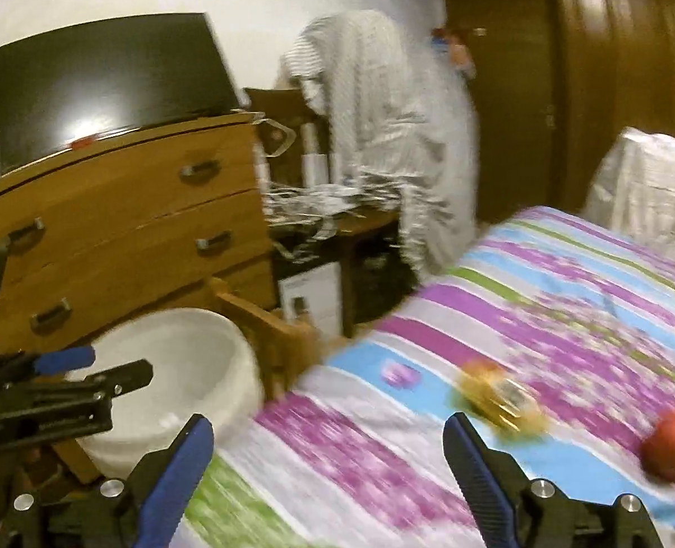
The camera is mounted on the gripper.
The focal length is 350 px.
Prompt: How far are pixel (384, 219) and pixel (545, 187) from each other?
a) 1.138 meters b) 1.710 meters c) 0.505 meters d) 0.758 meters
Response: b) 1.710 meters

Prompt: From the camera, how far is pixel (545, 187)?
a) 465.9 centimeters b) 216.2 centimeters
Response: b) 216.2 centimeters

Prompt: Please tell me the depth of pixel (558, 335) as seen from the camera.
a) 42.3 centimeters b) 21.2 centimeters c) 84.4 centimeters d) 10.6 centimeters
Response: a) 42.3 centimeters

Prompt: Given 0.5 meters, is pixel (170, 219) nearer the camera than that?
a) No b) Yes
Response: a) No

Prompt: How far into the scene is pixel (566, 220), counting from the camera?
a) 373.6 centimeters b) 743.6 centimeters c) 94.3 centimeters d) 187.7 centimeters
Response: c) 94.3 centimeters

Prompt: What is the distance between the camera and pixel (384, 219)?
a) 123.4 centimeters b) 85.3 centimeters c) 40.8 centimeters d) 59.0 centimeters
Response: a) 123.4 centimeters

